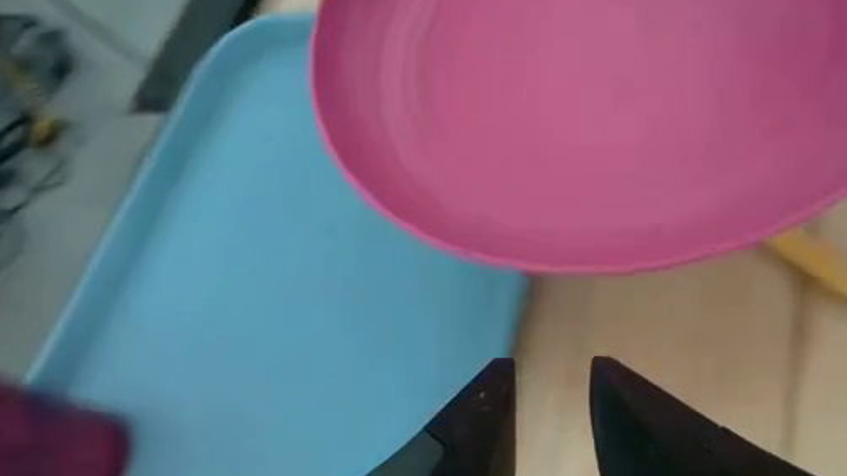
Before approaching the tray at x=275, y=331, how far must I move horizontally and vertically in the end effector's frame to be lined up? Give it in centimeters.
left by 16.8 cm; down by 10.0 cm

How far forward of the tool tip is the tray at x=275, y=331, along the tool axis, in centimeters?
24.6 cm

